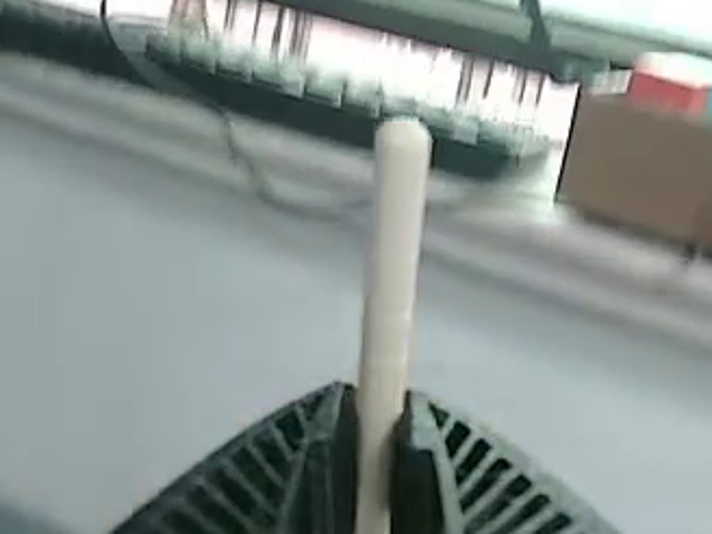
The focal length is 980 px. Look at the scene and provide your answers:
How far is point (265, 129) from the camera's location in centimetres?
47.2

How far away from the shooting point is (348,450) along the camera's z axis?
0.412 ft

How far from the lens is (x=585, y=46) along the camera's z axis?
75.4cm

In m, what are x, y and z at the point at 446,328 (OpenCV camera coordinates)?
(0.044, 0.030, 0.475)

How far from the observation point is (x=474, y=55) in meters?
0.795

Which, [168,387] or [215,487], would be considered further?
[168,387]

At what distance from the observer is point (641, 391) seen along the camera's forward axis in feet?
1.424

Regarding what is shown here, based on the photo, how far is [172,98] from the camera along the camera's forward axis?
1.600ft

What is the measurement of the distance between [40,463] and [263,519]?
554 millimetres

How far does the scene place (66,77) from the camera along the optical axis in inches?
20.39

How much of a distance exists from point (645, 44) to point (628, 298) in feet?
1.337

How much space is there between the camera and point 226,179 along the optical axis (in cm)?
48.5

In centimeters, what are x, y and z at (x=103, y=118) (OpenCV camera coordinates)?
(-13.0, -7.7, 51.5)

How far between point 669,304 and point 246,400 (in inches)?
9.70

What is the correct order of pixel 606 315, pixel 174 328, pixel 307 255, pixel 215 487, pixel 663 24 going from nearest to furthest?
pixel 215 487
pixel 606 315
pixel 307 255
pixel 174 328
pixel 663 24

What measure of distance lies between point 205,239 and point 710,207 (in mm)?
271

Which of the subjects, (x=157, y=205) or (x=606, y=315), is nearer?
(x=606, y=315)
